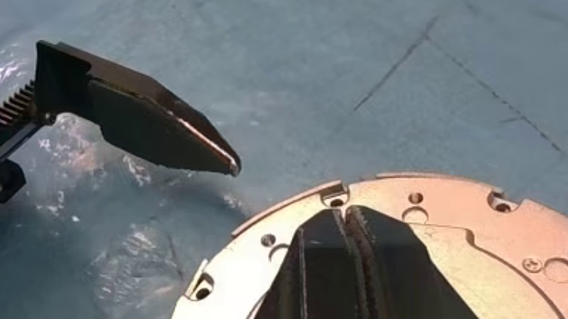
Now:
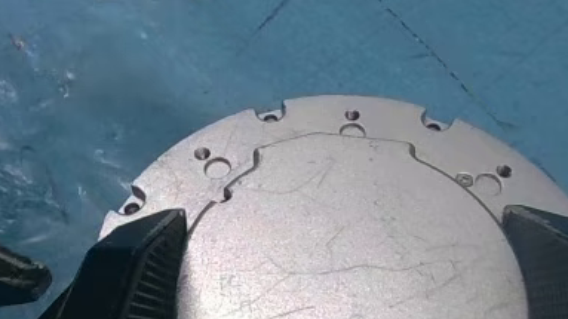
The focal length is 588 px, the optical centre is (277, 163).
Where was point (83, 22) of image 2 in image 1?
hidden
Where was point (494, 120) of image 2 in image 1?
out of view
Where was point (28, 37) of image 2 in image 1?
hidden
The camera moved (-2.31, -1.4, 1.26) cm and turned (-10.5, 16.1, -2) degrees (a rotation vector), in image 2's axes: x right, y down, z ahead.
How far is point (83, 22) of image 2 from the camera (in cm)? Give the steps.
Match in image 1: hidden, so can't triangulate
Depth by eye ≈ 18.9 cm
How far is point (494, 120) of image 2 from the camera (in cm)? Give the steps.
Match in image 1: out of view, so can't triangulate
Depth by eye ≈ 16.9 cm
